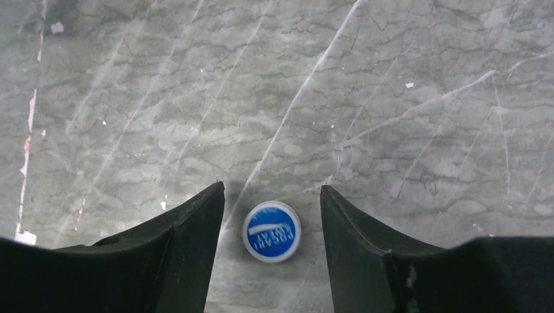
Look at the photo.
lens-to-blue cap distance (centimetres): 14
